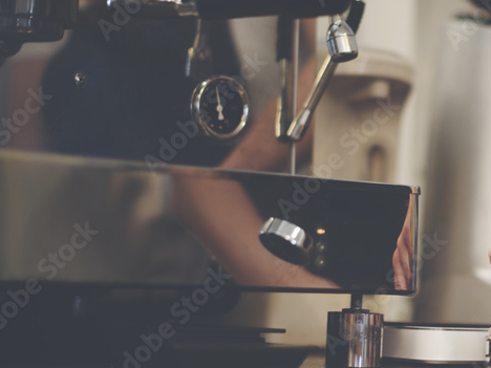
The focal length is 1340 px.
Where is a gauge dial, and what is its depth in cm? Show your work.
Location: (220, 107)
Endpoints: (211, 78), (230, 137)
Size in pixels = √((230 - 211)² + (137 - 78)²) = 62 px
Actual size ≈ 5.3 cm
Depth = focal length · actual size / size in pixels = 1340 · 5.3 / 62 = 114.5 cm
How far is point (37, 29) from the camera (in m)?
1.069
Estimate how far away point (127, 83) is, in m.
1.120
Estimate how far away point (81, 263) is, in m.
0.927
